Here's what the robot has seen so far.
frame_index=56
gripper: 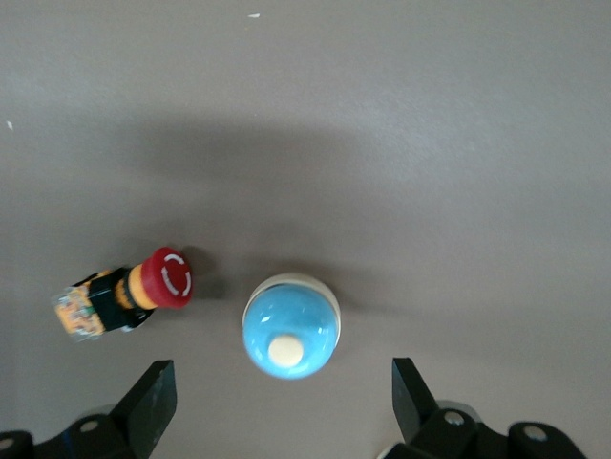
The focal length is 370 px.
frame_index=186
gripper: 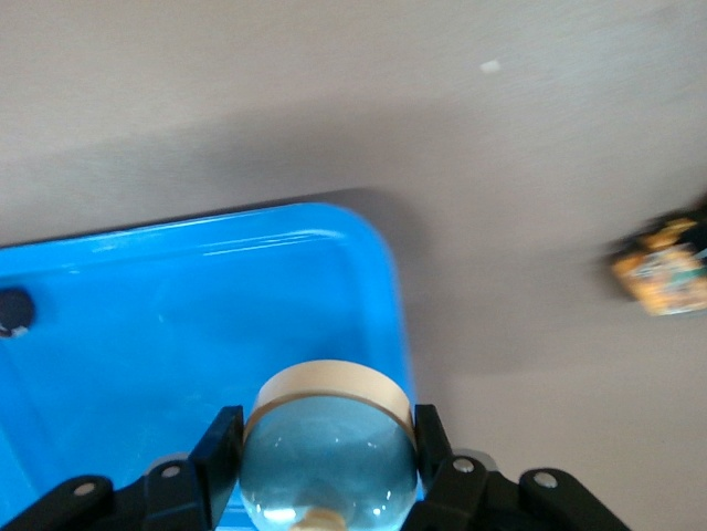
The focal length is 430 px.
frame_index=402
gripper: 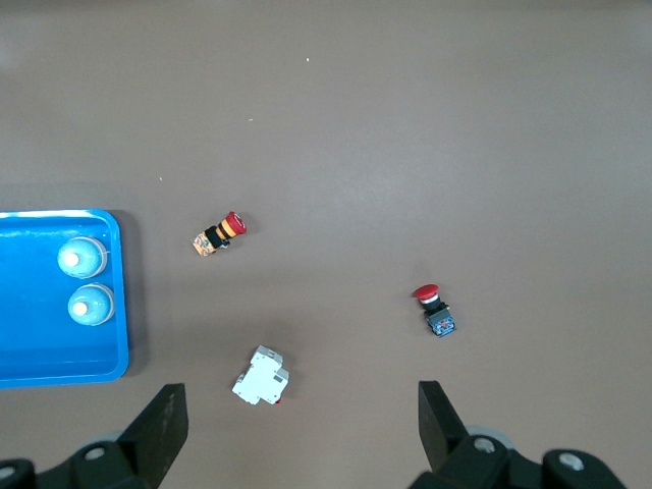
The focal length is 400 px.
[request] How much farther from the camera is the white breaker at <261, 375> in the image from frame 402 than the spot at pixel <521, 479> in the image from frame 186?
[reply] 49.2 centimetres
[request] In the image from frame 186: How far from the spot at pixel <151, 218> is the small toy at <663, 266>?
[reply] around 25.7 centimetres
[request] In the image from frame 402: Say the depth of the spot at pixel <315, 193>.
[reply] around 62.2 centimetres
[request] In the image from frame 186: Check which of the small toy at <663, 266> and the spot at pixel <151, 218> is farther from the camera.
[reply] the spot at pixel <151, 218>
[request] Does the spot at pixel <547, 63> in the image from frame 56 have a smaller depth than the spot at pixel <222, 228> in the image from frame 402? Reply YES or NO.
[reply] YES
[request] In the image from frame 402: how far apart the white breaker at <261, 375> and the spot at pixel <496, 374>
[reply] around 38.6 centimetres
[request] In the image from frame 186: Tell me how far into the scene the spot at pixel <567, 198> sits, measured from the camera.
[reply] around 20.6 centimetres
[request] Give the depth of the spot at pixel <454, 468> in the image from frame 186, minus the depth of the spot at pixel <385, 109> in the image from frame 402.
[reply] -50.7 centimetres
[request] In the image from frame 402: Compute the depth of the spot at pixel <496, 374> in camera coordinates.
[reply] around 65.2 centimetres
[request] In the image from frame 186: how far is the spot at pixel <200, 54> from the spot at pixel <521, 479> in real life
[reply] around 22.1 centimetres
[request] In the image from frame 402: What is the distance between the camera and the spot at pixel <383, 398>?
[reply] around 64.7 centimetres
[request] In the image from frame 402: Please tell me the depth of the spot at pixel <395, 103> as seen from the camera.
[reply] around 61.8 centimetres
